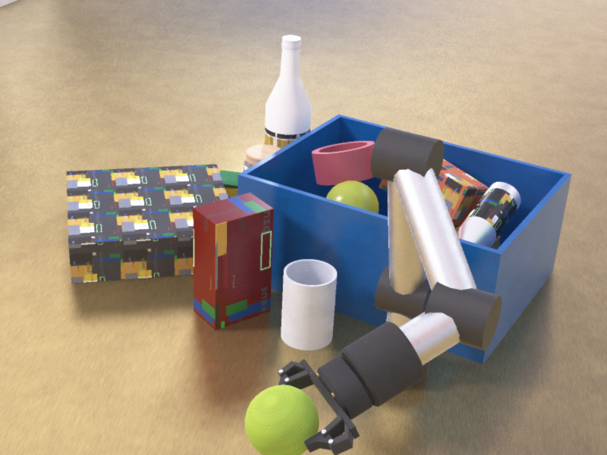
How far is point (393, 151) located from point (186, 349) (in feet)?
1.402

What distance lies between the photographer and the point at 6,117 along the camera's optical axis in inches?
78.41

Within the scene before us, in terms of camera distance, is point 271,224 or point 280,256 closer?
point 271,224

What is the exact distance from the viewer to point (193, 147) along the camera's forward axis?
190.3 centimetres

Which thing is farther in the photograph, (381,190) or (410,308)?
(381,190)

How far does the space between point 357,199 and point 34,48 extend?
1309mm

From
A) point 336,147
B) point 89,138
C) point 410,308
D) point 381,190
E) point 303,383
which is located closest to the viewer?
point 303,383

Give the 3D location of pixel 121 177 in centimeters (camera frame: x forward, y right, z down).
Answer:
(160.9, -30.1, -8.2)

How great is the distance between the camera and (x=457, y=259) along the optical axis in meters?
1.016

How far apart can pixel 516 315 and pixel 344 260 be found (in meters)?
0.264

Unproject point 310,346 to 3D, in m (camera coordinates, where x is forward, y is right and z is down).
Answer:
(1.312, 0.010, 0.161)

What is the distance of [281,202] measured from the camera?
54.20 inches

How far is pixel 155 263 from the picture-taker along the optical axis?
145.1 cm

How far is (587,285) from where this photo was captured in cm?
150.3

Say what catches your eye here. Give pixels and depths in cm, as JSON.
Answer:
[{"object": "mug", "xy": [308, 304], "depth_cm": 128.0}]

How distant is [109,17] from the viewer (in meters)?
2.662

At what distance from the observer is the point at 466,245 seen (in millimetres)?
1247

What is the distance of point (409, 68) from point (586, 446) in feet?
4.584
